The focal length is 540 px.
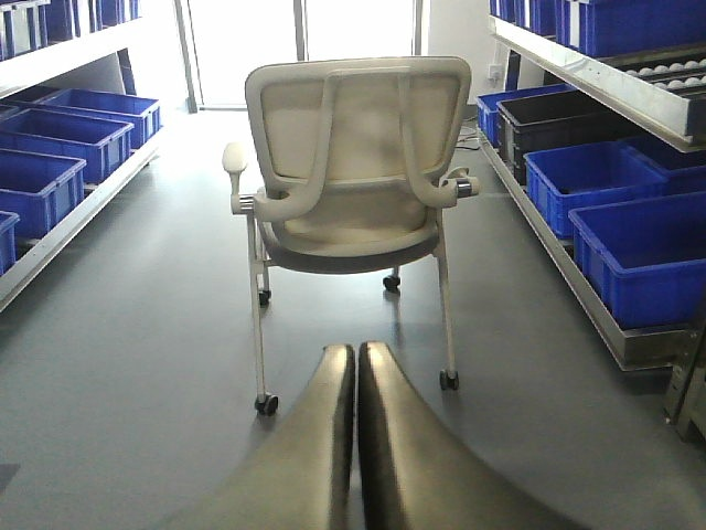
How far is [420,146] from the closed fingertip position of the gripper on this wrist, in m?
1.06

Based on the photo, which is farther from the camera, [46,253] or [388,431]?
[46,253]

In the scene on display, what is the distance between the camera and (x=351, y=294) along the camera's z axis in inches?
75.82

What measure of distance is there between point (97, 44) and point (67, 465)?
1.71 metres

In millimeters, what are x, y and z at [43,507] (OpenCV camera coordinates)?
(-678, 567, 1203)

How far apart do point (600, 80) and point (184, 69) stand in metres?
3.38

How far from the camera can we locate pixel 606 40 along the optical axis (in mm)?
1485

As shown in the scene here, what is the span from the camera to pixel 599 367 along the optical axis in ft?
5.09

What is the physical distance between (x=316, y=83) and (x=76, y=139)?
6.450ft

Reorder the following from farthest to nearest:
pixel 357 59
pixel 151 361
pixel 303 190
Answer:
1. pixel 151 361
2. pixel 303 190
3. pixel 357 59

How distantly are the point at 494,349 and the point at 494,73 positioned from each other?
104.45 inches

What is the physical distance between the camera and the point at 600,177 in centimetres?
203.2

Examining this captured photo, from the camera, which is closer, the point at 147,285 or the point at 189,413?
the point at 189,413

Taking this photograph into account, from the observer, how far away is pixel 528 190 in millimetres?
2050

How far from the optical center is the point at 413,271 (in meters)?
2.05

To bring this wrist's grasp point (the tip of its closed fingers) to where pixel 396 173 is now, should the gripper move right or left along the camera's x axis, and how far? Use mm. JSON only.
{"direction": "right", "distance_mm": 93}

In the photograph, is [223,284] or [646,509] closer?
[646,509]

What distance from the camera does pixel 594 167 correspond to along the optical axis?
2.02 meters

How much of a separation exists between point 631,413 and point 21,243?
6.190 feet

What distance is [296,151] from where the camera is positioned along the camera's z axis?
3.630 ft

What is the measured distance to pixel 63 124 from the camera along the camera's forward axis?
8.248ft

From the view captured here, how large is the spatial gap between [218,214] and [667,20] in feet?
6.21

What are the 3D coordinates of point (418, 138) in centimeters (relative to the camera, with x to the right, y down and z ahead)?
(13.6, -22.8, 112.7)

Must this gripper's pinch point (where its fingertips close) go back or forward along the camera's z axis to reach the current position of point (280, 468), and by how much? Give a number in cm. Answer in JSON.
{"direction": "back", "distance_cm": 4.9}

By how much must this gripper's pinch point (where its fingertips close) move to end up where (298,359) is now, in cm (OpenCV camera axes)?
(-16.2, 30.0, 150.5)

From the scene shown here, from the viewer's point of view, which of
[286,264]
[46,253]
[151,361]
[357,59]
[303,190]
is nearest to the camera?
[357,59]

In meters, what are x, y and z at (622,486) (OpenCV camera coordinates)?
(0.589, 0.520, 1.203)
